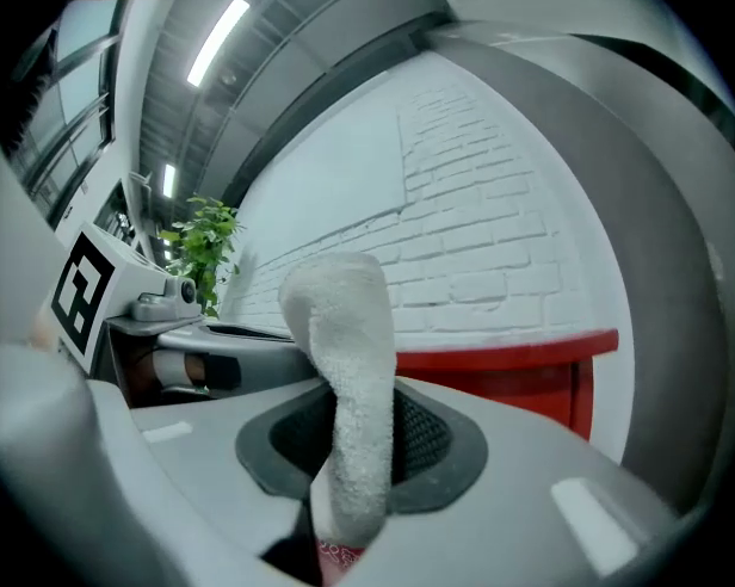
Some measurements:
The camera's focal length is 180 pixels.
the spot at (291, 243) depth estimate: 87.1 cm
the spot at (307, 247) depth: 77.2 cm
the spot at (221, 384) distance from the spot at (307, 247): 77.1 cm
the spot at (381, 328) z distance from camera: 8.9 cm
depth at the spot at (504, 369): 11.0 cm
